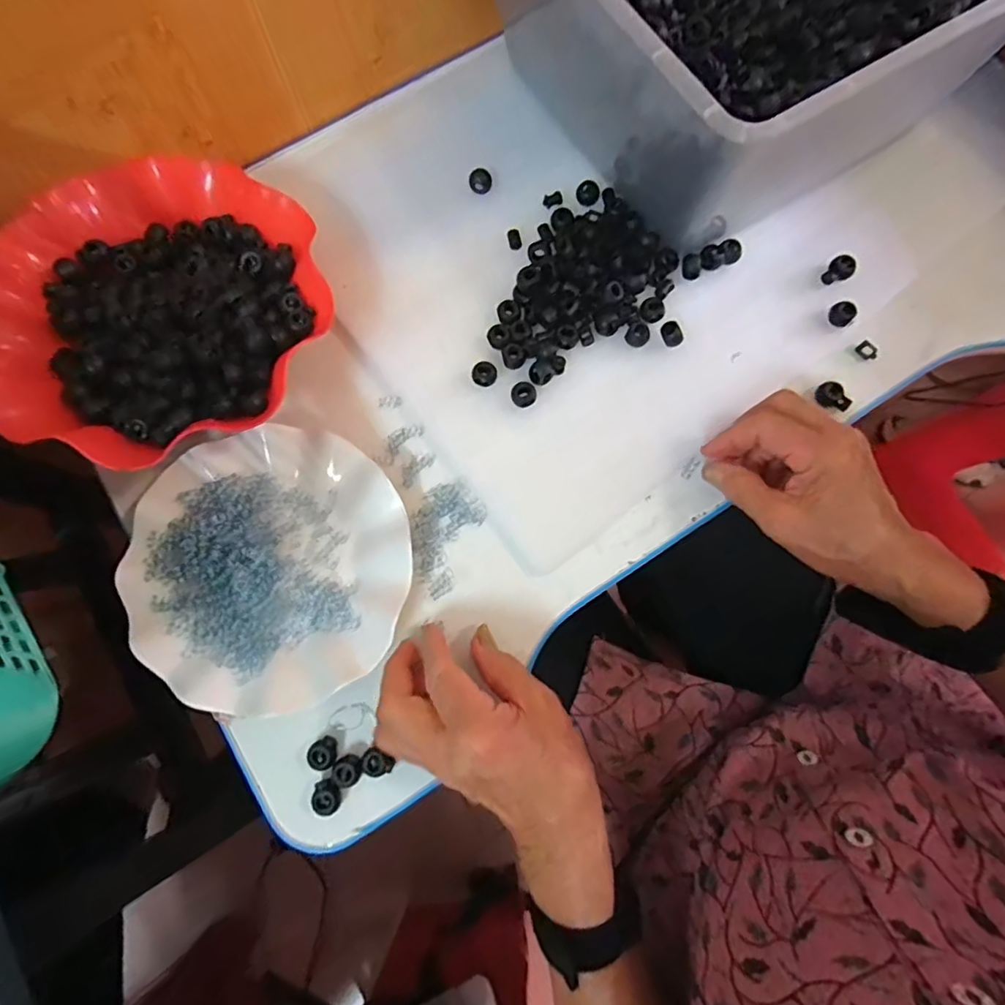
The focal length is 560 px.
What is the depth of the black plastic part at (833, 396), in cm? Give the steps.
Edges: (814, 399), (851, 399)
True size ≈ 2.6 cm
Apparent size = 851 - 814 = 37 px
Distance from the camera = focal length * true size / apparent size = 560 * 2.6 / 37 = 39.4 cm
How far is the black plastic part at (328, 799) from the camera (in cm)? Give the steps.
Edges: (326, 778), (326, 816)
True size ≈ 2.4 cm
Apparent size = 816 - 778 = 38 px
Distance from the camera = focal length * true size / apparent size = 560 * 2.4 / 38 = 35.4 cm
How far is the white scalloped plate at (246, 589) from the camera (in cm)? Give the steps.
Edges: (115, 573), (412, 573)
True size ≈ 19.6 cm
Apparent size = 412 - 115 = 297 px
Distance from the camera = focal length * true size / apparent size = 560 * 19.6 / 297 = 37.0 cm
